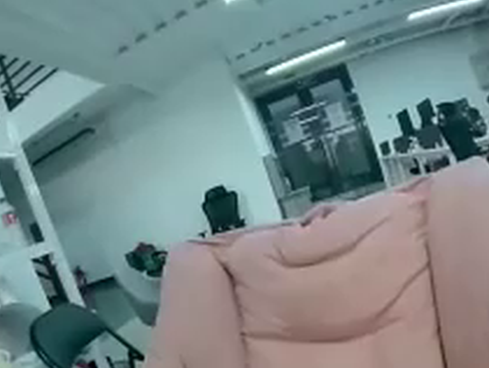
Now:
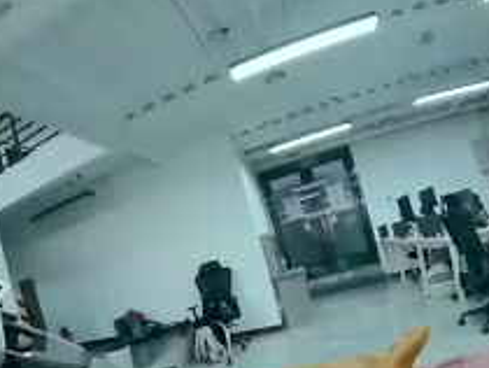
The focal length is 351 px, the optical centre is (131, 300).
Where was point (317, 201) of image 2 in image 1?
[318, 123]
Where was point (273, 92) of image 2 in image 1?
[265, 12]
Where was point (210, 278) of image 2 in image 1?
[217, 203]
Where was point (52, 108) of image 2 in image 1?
[48, 46]
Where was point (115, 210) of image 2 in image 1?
[116, 146]
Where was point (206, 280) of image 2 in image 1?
[212, 205]
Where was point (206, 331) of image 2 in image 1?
hidden
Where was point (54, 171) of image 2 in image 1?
[53, 111]
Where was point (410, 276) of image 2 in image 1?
hidden
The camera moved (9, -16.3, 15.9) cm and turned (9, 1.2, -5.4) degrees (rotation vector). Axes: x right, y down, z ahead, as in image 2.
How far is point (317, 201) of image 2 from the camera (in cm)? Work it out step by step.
Same point in image 1: (318, 123)
Lens distortion: too large to triangulate
Estimated depth: about 502.9 cm
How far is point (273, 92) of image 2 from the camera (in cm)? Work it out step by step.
Same point in image 1: (265, 12)
Lens distortion: too large to triangulate
Estimated depth: about 370.4 cm
